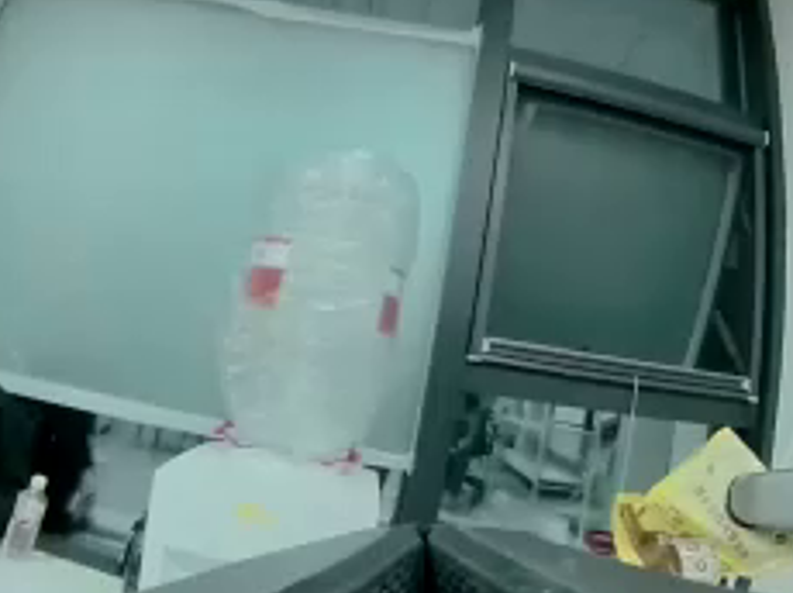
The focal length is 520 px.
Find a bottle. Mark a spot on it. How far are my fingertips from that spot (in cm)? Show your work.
Where the fingertips would meet: pixel (456, 518), depth ≈ 11.0 cm
Bottle: pixel (305, 360), depth ≈ 71.3 cm
Forward = object depth − fingertip depth = 71.3 − 11.0 = 60.3 cm
Right of the fingertips ≈ -17.0 cm
Down from the fingertips ≈ 6.0 cm
Distance = √(forward² + right² + down²) = √(60.3² + (-17.0)² + 6.0²) = 62.9 cm
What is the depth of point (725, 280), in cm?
163.5
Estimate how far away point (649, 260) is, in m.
1.601
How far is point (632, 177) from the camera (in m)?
1.625
